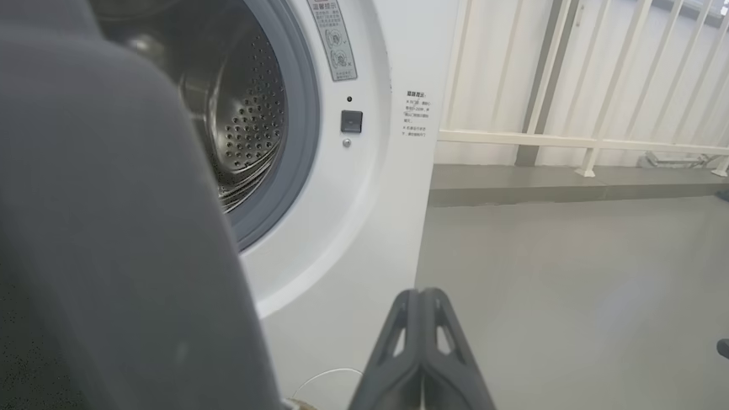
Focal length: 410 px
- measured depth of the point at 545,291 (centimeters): 99.6
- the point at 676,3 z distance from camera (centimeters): 125.4
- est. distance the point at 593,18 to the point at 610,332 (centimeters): 101.7
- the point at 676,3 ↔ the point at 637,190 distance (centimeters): 71.1
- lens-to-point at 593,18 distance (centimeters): 128.6
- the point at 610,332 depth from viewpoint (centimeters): 86.1
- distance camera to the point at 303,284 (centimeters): 48.2
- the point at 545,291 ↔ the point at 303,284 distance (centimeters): 74.2
